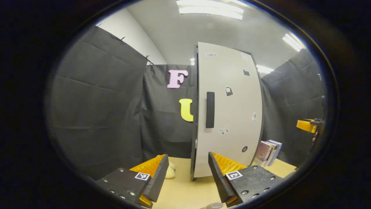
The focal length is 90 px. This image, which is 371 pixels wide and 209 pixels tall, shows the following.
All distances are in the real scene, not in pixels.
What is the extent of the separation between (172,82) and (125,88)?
0.65 m

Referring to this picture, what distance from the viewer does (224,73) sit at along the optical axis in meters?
0.41

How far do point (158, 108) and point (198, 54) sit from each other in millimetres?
864

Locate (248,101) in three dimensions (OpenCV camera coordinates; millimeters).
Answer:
(313, -21, 380)

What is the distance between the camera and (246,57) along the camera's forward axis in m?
0.41

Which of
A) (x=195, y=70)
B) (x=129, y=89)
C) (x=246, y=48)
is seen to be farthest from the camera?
(x=246, y=48)

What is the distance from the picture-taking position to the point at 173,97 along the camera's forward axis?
3.912 ft

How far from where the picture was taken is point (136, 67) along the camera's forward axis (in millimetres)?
1025

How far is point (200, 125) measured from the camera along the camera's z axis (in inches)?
14.94

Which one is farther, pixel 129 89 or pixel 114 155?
pixel 129 89

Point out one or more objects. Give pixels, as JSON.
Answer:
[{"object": "table", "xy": [185, 194]}]

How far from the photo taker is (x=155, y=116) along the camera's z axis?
1072 millimetres

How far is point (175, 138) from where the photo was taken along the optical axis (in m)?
1.04

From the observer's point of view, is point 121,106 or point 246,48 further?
point 246,48

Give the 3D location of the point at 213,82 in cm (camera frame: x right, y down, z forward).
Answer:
(13.5, -12.3, 40.3)

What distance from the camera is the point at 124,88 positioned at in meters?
0.84

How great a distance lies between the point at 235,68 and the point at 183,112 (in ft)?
2.81

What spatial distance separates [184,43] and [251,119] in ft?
8.85
